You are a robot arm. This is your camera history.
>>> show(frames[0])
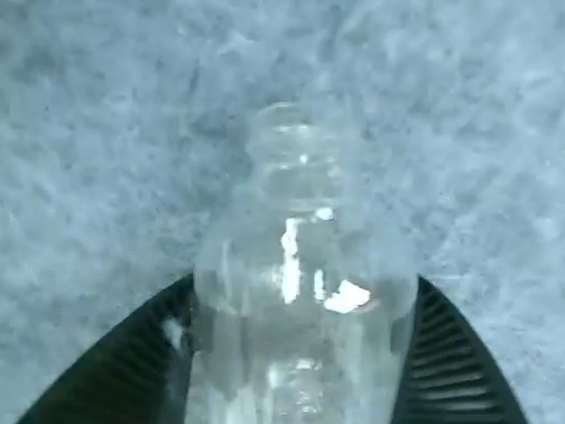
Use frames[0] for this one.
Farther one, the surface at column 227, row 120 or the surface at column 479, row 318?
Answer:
the surface at column 479, row 318
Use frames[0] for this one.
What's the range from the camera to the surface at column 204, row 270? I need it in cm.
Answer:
approximately 11.5 cm
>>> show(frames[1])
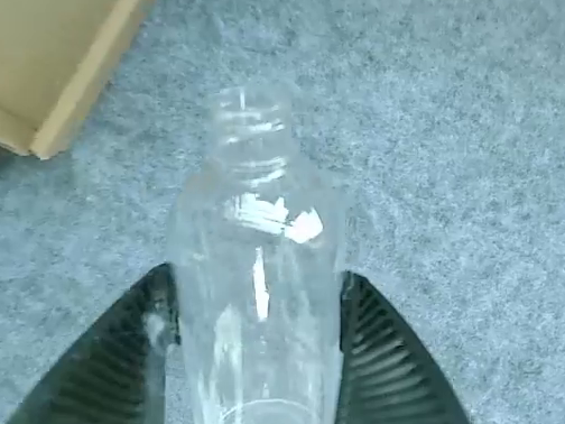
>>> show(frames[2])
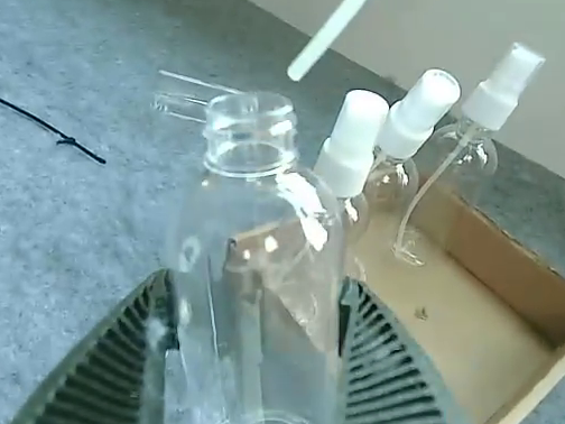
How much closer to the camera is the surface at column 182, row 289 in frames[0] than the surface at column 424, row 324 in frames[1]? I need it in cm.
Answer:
13.9 cm
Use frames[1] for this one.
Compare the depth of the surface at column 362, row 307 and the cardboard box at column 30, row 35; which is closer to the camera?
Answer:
the surface at column 362, row 307
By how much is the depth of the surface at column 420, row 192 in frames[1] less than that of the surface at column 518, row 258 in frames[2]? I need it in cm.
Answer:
7.2 cm
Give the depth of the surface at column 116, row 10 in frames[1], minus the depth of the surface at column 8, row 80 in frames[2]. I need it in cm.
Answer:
-22.5 cm
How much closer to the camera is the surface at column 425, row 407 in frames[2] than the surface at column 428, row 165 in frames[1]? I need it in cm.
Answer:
15.5 cm
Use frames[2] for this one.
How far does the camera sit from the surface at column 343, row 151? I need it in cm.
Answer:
approximately 20.3 cm
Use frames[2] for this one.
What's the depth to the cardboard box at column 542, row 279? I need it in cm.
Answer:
approximately 30.7 cm
